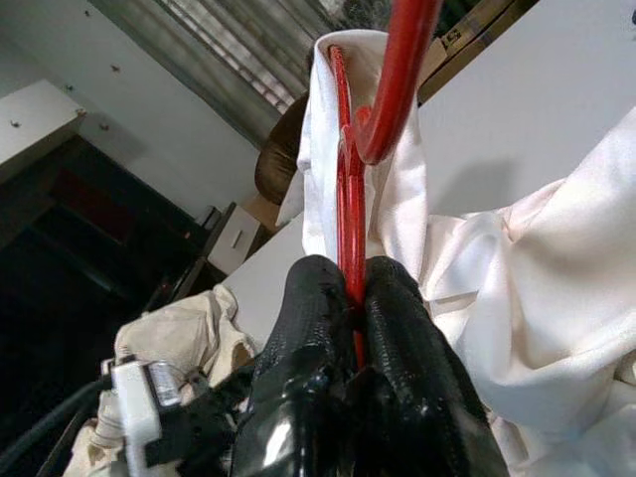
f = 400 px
Input: What's the camera depth reading for pixel (594, 404) in m? No need to be exact.
Output: 0.17m
Input: Tell me how far it is between pixel (260, 326) and pixel (594, 404). Answer in m. No need to be exact.
Output: 0.51m
Input: Tell me whether pixel (549, 87) is closer to the camera than pixel (365, 304). (yes/no)
Output: no
